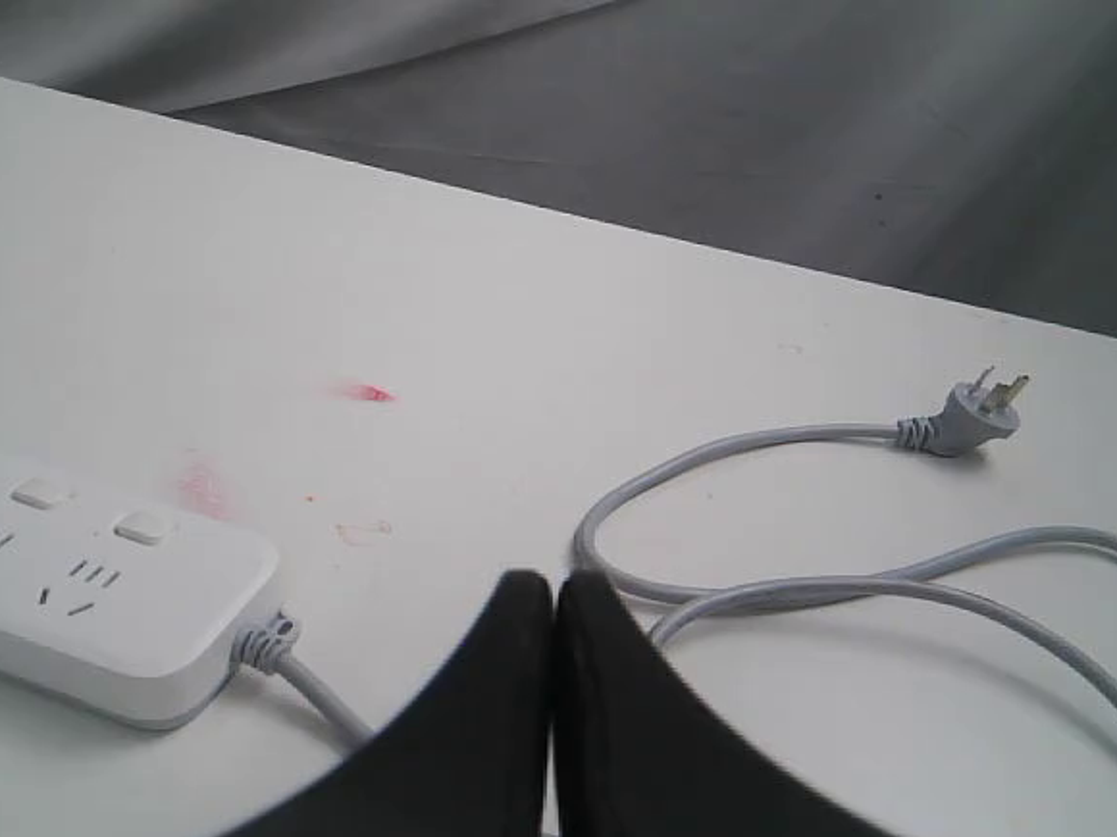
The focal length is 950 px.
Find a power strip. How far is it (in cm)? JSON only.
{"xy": [108, 597], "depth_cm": 30.7}
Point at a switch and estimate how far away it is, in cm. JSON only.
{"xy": [143, 528], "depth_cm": 33.0}
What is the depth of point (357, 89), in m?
1.237
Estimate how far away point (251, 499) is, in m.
0.401
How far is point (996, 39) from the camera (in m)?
1.049
